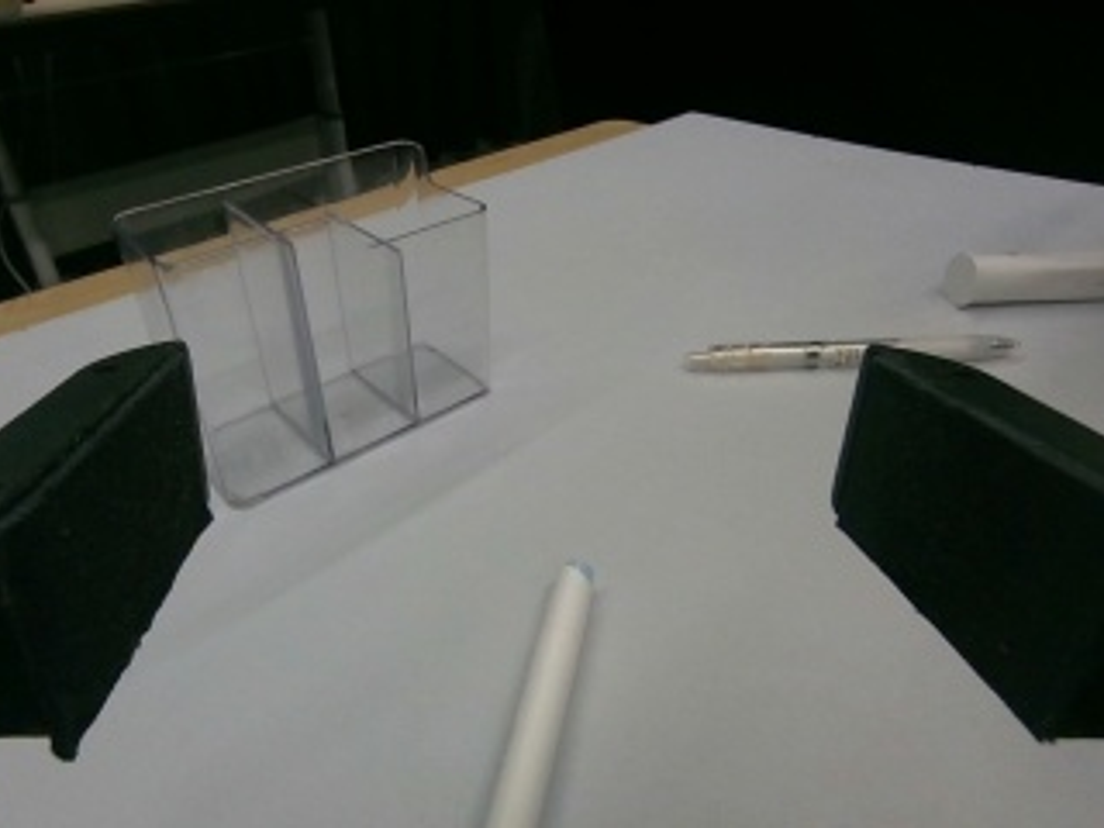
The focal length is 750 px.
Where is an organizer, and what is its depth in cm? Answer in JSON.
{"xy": [315, 263], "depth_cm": 25.5}
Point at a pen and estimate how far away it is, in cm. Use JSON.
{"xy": [767, 353], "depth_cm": 34.0}
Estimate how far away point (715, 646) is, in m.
0.22
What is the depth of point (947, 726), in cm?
19.4
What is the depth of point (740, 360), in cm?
34.2
